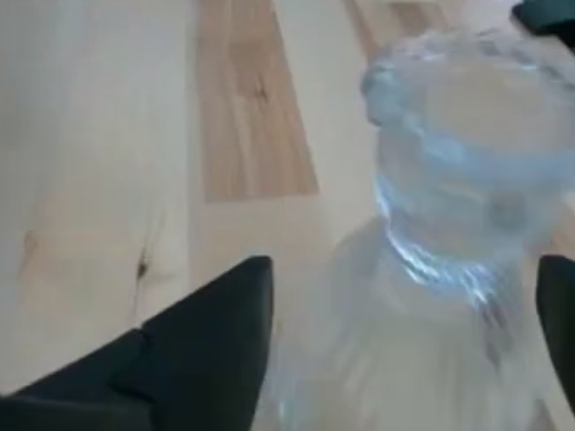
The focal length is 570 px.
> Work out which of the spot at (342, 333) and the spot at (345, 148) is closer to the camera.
The spot at (342, 333)
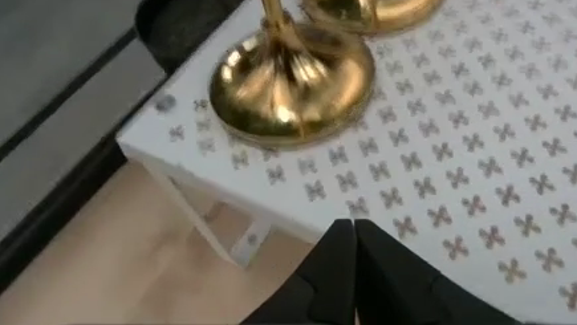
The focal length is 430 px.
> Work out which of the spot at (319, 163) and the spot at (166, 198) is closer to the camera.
The spot at (319, 163)
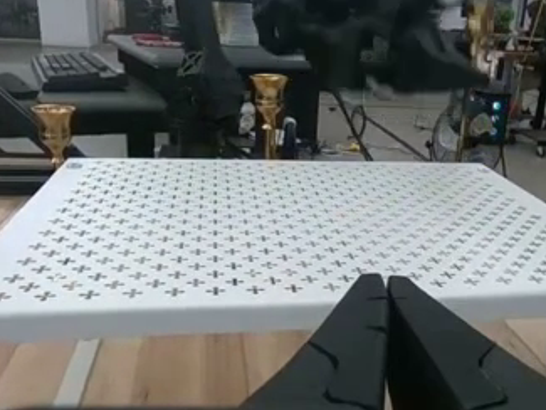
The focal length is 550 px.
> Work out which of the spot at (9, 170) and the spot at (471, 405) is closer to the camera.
The spot at (471, 405)
